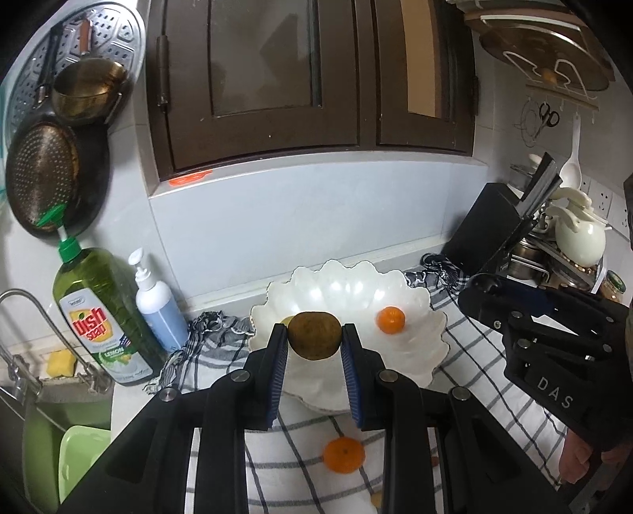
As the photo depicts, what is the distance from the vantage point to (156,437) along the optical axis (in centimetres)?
4.2

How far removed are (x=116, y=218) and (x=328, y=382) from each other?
0.391 metres

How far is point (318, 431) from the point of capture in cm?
25.9

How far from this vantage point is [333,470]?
203 millimetres

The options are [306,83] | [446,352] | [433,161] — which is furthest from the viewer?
[433,161]

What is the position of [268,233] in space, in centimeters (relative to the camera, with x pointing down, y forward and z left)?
(-5.8, 38.5, 7.2)

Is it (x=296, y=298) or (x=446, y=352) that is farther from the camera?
(x=296, y=298)

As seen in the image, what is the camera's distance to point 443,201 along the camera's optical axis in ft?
1.649

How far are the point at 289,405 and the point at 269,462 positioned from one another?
0.287 feet

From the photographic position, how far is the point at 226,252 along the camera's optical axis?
1.226 feet

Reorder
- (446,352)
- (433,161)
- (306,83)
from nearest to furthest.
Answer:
(446,352) < (306,83) < (433,161)

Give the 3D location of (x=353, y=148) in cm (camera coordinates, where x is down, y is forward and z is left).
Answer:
(-23.3, 42.8, -7.7)

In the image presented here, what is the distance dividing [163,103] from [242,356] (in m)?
0.417

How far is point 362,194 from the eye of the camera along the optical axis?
1.352 ft

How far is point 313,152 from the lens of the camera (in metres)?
0.404

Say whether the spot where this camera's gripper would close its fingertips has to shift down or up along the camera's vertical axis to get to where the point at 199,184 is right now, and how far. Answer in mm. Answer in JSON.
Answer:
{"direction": "up", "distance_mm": 154}

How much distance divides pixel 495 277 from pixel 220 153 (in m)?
0.402

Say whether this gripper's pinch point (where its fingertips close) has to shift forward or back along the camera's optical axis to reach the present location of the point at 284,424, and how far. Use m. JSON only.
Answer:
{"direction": "forward", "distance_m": 0.137}

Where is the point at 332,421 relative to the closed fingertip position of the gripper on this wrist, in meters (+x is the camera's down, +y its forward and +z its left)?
(0.162, 0.139, -0.024)

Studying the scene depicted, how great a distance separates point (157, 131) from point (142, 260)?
0.210 metres

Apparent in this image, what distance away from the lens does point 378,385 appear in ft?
0.232

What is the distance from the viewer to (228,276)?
0.399m

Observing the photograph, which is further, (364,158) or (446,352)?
(364,158)

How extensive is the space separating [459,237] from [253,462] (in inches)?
22.62

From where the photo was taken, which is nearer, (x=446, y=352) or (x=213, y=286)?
(x=446, y=352)

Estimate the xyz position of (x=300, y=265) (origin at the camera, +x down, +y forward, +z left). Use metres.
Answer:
(-0.007, 0.444, 0.023)

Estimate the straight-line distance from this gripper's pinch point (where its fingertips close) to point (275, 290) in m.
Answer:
0.270
